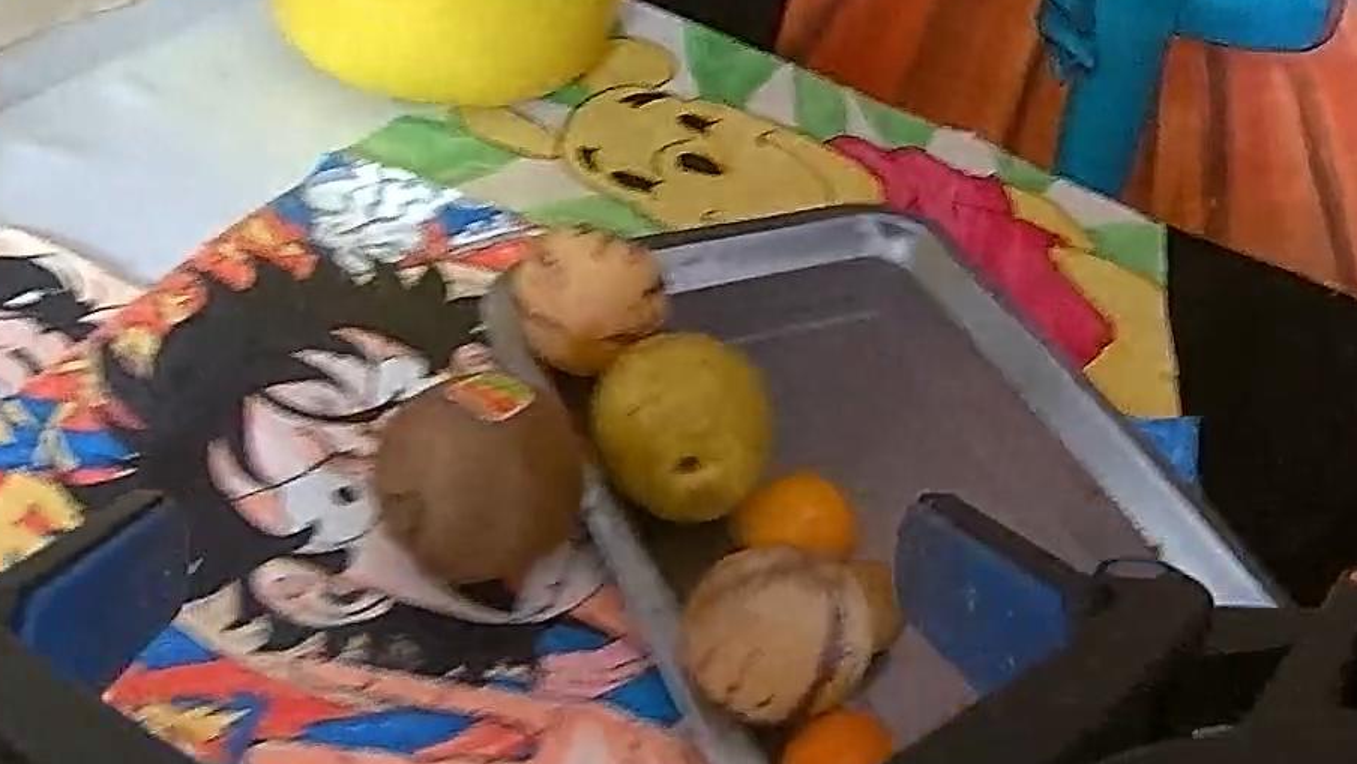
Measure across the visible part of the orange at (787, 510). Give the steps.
True size: about 3.3 cm
Opposite edges: (740, 505), (852, 517)
Apparent size = sqrt((852 - 740)^2 + (517 - 505)^2) = 113 px
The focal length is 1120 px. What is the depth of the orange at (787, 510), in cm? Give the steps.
Depth = focal length * true size / apparent size = 1120 * 3.3 / 113 = 32.7 cm
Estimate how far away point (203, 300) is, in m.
0.382
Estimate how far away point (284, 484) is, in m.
0.320
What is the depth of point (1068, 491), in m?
0.355
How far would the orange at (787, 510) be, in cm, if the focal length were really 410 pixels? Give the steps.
Depth = focal length * true size / apparent size = 410 * 3.3 / 113 = 12.0 cm
